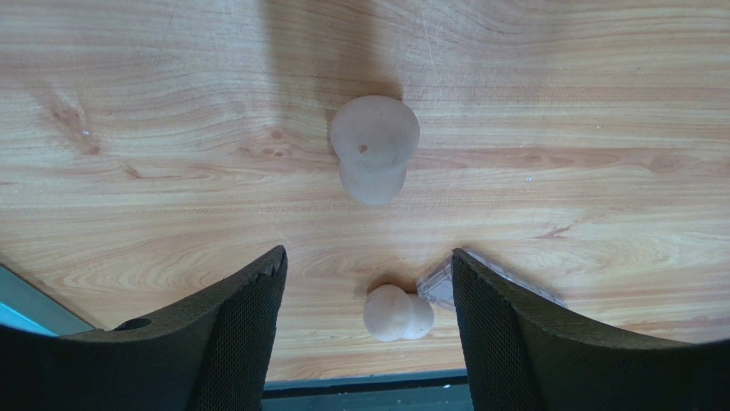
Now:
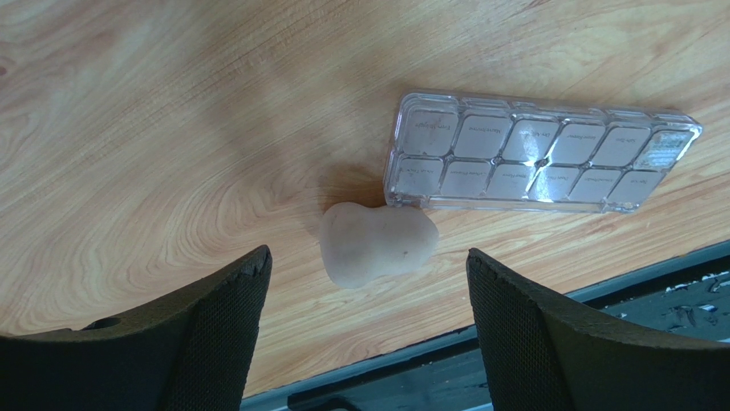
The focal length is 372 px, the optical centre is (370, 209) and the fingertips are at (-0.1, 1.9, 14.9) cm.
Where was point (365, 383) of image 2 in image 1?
[286, 397]
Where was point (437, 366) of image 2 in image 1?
[347, 397]
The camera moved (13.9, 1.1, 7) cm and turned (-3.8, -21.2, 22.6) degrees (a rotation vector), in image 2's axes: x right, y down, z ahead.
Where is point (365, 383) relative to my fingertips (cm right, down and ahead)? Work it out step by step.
Same point in image 1: (286, 397)
Lens distortion: small
Corrected for the turn = (286, 397) rotated by (3.8, 21.2, -22.6) degrees = (496, 361)
Shift in x = 496 - 365 = 131 px
Pixels from centre = 496 - 370 = 126 px
Depth = (focal length * move right - pixels from centre * move ahead) / shift = (372 * 13.9 - 126 * 7) / 131 = (5170.8 - 882) / 131 = 4288.8 / 131 = 32.7 cm
Right of the camera = (x - centre x) * depth / focal length = (365 - 370) * 32.7 / 372 = -0.4 cm
Down from the camera = (y - centre y) * depth / focal length = (383 - 209) * 32.7 / 372 = 15.3 cm
Offset = (right, down, depth) - fingertips = (-0.4, 15.3, 32.7) - (-0.1, 1.9, 14.9) = (-0.3, 13.4, 17.8) cm
If I closed now, would that point be between the fingertips? no
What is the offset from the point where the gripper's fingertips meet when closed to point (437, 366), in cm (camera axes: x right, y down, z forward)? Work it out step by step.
Same point in image 1: (347, 397)
Lens distortion: small
Corrected for the turn = (347, 397) rotated by (3.8, 21.2, -22.6) degrees = (559, 348)
Shift in x = 559 - 437 = 122 px
Pixels from centre = 559 - 370 = 189 px
Depth = (focal length * move right - pixels from centre * move ahead) / shift = (372 * 13.9 - 189 * 7) / 122 = (5170.8 - 1323) / 122 = 3847.8 / 122 = 31.5 cm
Right of the camera ~ 5.7 cm
Down from the camera ~ 13.5 cm
Offset = (right, down, depth) - fingertips = (5.7, 13.5, 31.5) - (-0.1, 1.9, 14.9) = (5.8, 11.6, 16.6) cm
If I closed now, would that point be between the fingertips? no
